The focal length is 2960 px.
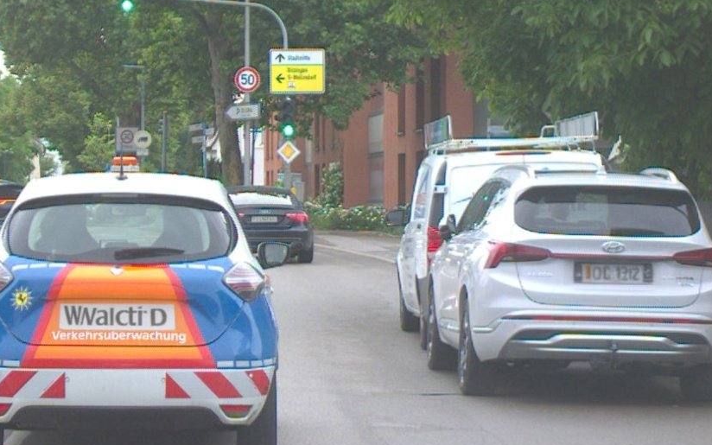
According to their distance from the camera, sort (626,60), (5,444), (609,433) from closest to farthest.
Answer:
(5,444)
(609,433)
(626,60)

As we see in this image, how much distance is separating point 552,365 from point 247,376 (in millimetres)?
7116

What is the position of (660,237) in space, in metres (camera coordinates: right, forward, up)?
(2.15, 21.08, -0.10)

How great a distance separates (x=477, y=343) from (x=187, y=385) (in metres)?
9.69

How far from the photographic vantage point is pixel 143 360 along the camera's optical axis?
1482cm

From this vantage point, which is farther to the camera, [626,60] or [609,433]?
[626,60]

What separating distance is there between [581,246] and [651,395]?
156cm

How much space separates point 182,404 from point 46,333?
0.81m

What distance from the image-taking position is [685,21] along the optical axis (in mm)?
31289

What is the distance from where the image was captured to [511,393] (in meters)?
21.9

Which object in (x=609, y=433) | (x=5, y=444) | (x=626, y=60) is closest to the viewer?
(x=5, y=444)

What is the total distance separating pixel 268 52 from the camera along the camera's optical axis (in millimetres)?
76652

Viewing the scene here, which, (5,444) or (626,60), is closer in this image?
(5,444)

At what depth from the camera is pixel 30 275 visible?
49.2ft

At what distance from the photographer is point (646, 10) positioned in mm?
31469

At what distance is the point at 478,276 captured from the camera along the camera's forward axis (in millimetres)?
23103

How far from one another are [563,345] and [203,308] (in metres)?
6.46

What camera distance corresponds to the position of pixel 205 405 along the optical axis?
48.8 ft

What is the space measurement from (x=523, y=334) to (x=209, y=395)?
21.6 feet

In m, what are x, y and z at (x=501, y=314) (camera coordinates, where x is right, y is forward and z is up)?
(1.05, 21.40, -0.66)

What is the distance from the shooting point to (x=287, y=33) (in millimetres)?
71472

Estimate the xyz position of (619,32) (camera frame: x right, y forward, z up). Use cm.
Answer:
(281, 3173, 201)
